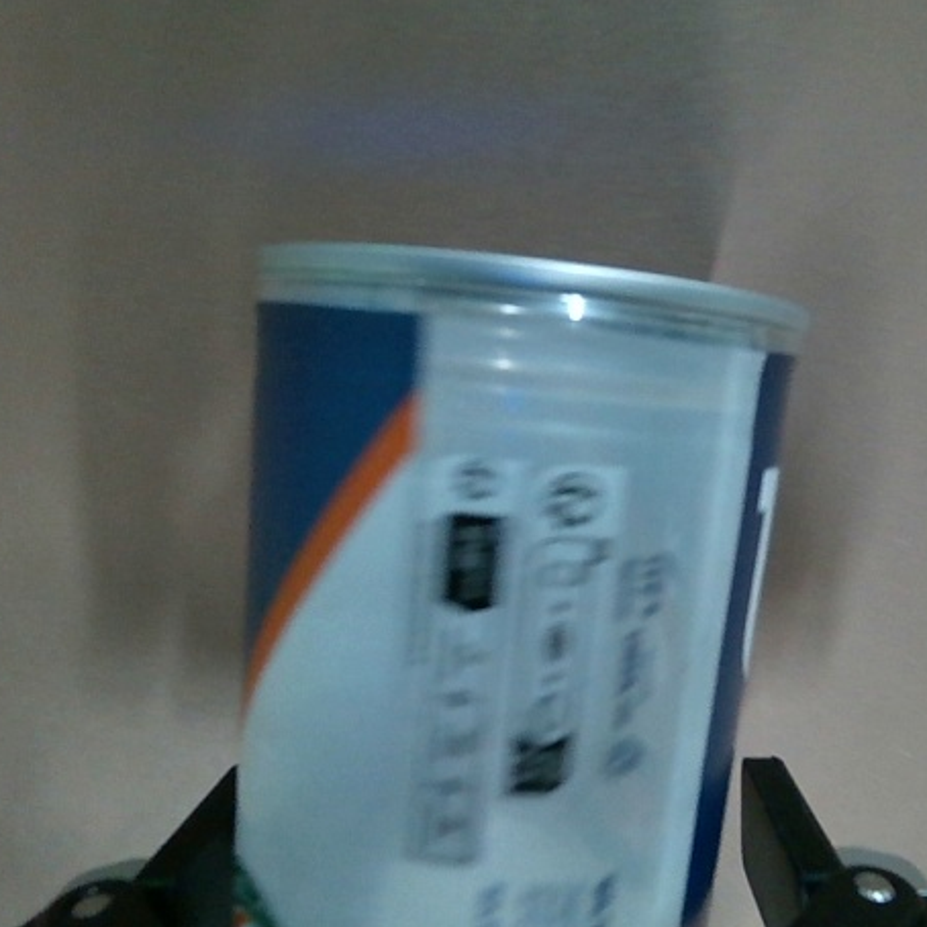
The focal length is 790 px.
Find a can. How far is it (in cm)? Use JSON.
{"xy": [493, 803], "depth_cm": 9.9}
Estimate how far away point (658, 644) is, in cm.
10.4
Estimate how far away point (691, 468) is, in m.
0.102
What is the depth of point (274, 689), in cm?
10.3
